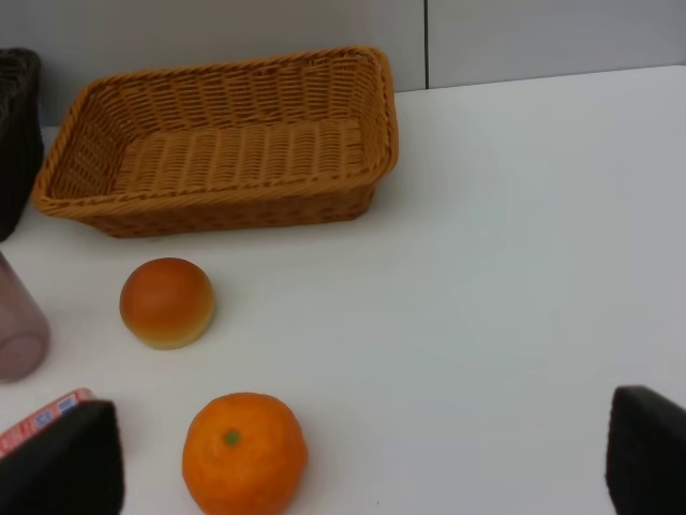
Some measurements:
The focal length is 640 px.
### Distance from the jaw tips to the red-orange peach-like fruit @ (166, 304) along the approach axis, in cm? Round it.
31 cm

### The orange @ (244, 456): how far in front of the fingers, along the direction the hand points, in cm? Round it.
19 cm

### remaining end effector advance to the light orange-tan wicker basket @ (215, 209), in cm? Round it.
40 cm

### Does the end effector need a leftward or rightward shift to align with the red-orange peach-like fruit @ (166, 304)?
left

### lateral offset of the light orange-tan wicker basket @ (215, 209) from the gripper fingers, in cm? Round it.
10 cm to the left

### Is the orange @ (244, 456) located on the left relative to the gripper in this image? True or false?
true

